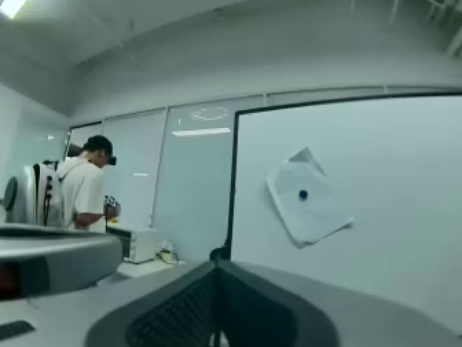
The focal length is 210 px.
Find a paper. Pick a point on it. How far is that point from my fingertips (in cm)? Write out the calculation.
Where the fingertips would meet: pixel (202, 259), depth ≈ 10.7 cm
Paper: pixel (307, 203), depth ≈ 67.4 cm
Forward = object depth − fingertip depth = 67.4 − 10.7 = 56.7 cm
Right of the fingertips ≈ 32.3 cm
Down from the fingertips ≈ 9.1 cm
Total distance = √(forward² + right² + down²) = √(56.7² + 32.3² + 9.1²) = 65.9 cm
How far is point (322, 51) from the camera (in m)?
1.791
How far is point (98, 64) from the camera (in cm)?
330.2
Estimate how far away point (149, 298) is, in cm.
6.3
